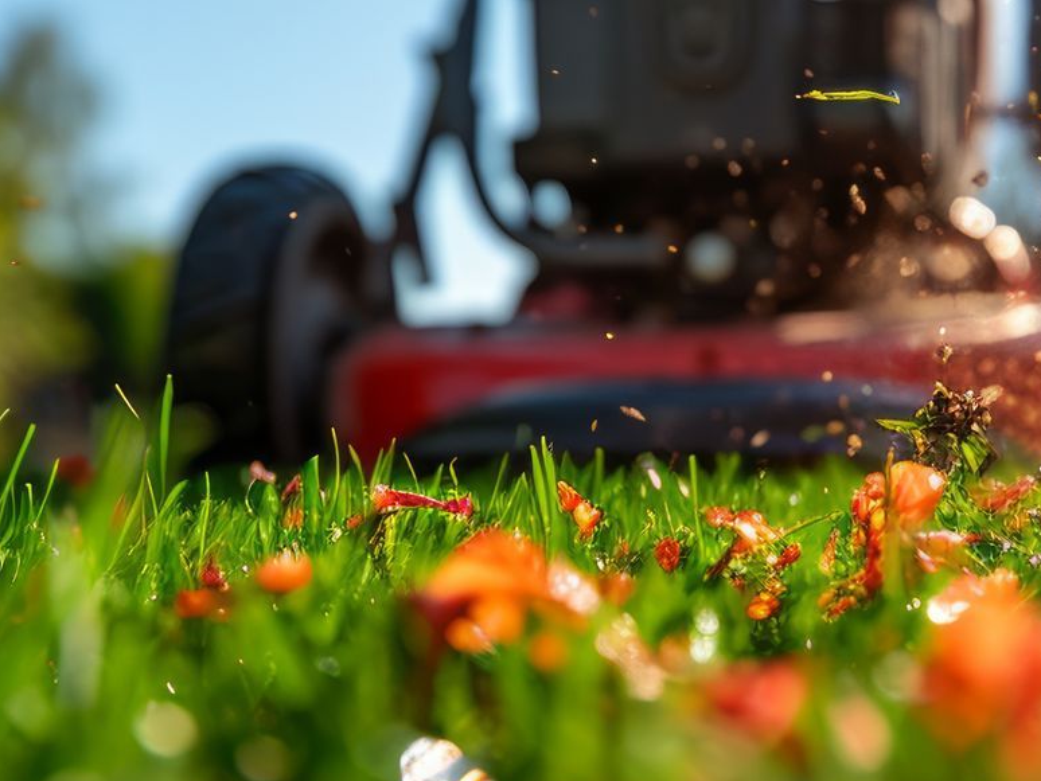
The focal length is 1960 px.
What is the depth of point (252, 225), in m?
1.223
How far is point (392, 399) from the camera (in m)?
1.235
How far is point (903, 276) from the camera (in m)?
1.460
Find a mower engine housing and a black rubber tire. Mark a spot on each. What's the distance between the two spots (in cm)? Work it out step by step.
Mower engine housing: at (736, 125), depth ≈ 125.5 cm
Black rubber tire: at (272, 308), depth ≈ 121.2 cm
Difference in the image plane ≈ 31.1 cm
Depth difference = 125.5 - 121.2 = 4.3 cm
Straight-line distance = sqrt(difference in the image plane^2 + depth difference^2) = sqrt(31.1^2 + 4.3^2) = 31.4 cm
